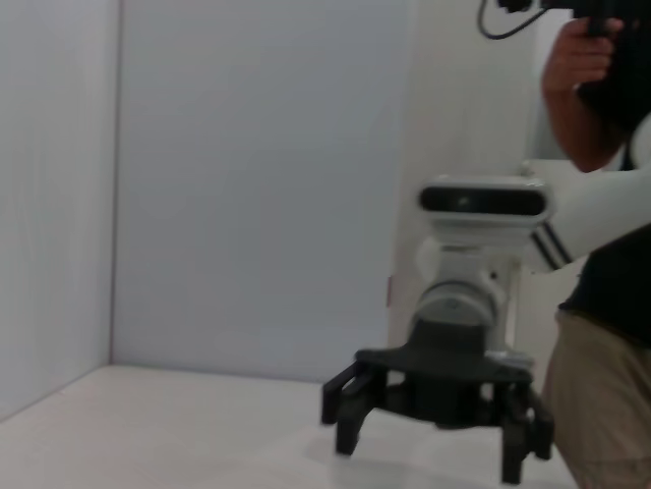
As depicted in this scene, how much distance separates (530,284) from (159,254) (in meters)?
1.104

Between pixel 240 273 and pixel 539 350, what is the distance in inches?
42.88

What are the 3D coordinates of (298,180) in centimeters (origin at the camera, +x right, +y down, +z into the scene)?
(-2.6, -8.6, 79.4)

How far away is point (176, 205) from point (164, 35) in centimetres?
21.5

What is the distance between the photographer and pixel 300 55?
775 millimetres

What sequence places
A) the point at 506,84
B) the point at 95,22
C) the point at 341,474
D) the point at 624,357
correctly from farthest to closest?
the point at 506,84, the point at 624,357, the point at 95,22, the point at 341,474

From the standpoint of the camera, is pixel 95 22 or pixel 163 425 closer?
pixel 163 425

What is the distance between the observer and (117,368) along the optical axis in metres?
0.828

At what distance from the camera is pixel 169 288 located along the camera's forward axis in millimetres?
829

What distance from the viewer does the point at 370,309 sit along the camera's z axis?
806 mm

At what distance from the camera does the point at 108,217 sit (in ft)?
2.657

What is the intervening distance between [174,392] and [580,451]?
0.596 m

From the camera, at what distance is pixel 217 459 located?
1.886ft

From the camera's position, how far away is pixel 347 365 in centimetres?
81.5

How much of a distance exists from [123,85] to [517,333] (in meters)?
1.221

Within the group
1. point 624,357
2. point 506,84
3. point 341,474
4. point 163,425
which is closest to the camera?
point 341,474

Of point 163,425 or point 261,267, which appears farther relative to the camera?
point 261,267

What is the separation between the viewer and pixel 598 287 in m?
0.919

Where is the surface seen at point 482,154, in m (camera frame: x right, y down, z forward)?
(0.414, -0.235, 1.569)

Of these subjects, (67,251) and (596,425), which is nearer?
(67,251)

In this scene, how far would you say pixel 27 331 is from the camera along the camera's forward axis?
65.9 cm

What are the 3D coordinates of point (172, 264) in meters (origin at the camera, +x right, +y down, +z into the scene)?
(-0.194, 0.022, 0.824)

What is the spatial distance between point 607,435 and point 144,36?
2.727 ft
